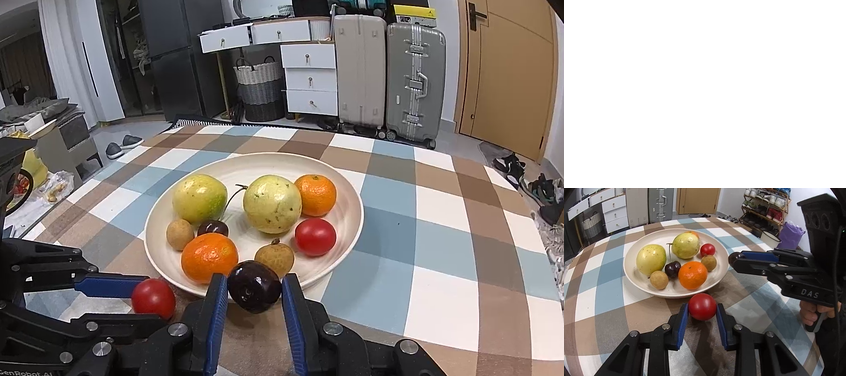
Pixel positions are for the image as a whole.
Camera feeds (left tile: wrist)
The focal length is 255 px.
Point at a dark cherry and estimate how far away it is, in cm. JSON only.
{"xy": [254, 285], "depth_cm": 12.5}
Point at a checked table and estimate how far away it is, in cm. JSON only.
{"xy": [449, 232], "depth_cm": 22.8}
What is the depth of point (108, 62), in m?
2.504
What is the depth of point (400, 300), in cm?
18.3
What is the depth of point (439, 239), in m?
0.223
